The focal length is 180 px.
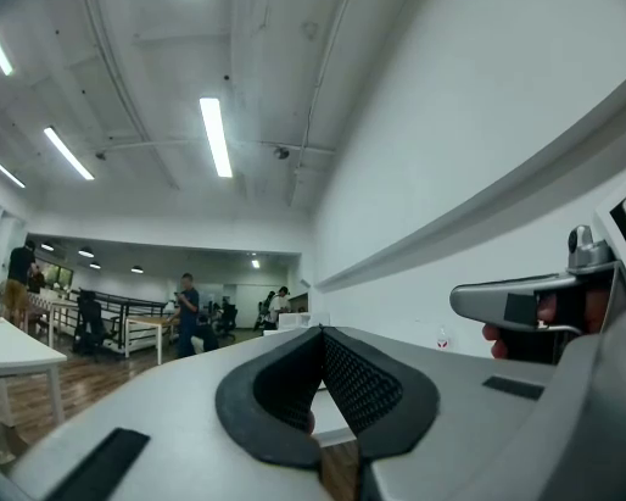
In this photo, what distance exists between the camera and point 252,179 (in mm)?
2968

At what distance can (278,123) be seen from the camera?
2005 mm

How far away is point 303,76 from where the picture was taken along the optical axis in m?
1.433

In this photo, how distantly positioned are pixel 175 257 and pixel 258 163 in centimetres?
417.4

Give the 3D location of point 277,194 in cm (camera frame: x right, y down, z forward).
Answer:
(-69.9, -107.7, 342.8)

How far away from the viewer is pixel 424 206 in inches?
33.06

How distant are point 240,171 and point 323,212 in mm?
1549

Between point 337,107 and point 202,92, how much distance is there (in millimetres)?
1613

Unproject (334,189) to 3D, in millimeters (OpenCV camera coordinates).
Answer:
(269, -774, 2247)

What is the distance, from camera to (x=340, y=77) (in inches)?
53.32

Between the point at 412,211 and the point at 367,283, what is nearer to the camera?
the point at 412,211

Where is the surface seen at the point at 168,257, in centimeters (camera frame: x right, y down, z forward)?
(-427.5, 27.2, 473.1)

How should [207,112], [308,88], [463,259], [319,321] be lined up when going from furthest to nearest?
[319,321]
[308,88]
[207,112]
[463,259]

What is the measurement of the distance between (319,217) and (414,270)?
2.000m

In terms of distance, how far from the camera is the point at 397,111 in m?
0.985

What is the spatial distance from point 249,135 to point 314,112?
97.6 cm

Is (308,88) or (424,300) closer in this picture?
(424,300)

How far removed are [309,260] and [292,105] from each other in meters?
2.479

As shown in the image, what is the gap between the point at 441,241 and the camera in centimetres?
90.4

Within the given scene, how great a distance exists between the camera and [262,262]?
5.356 metres

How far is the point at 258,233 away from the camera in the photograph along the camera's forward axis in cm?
336.0

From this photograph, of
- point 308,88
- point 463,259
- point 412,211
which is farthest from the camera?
point 308,88

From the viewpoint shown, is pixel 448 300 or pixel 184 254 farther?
pixel 184 254
